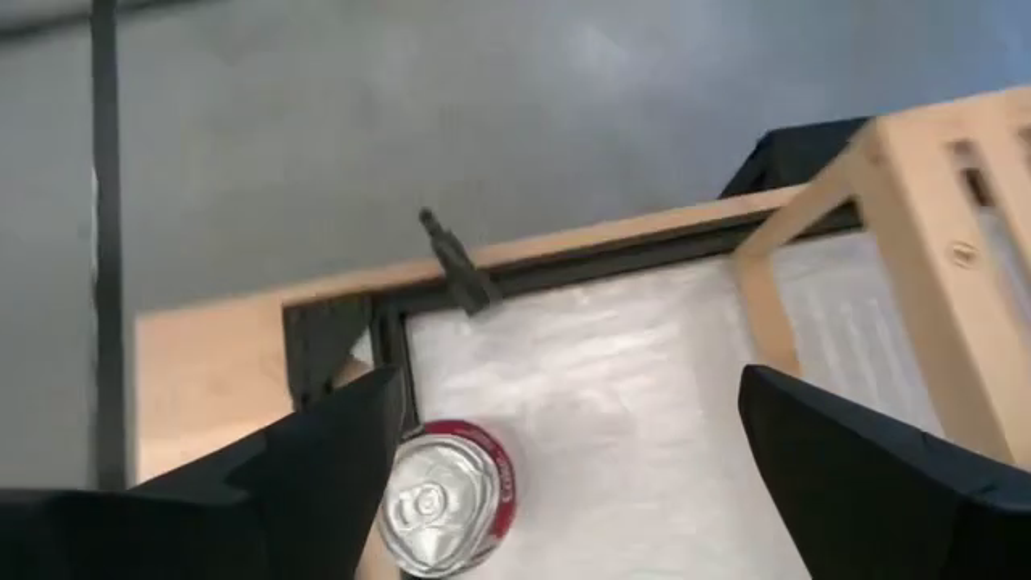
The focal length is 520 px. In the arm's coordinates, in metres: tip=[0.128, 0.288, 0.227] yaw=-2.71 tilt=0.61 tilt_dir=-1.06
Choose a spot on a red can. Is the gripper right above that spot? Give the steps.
Red can: pixel (448, 516)
Where the gripper would land: (557, 417)
Gap right in the picture ≈ -0.052 m
Gap up in the picture ≈ -0.046 m
Picture right, in the arm's axes = (cos(yaw), sin(yaw)) = (cos(-2.71), sin(-2.71)) = (-0.908, -0.418)
Picture up, in the arm's axes = (-sin(yaw), cos(yaw)) = (0.418, -0.908)
Move = gap right · picture right + gap up · picture up = -0.052 · (-0.908, -0.418) + (-0.046) · (0.418, -0.908) = (0.028, 0.064) m
Goal = tip + move = (0.128, 0.288) + (0.028, 0.064) = (0.156, 0.352) m
Length of the move = √(0.028² + 0.064²) = 0.070 m
Lined up (within 0.02 m)? 0.070 ≥ 0.02, so no
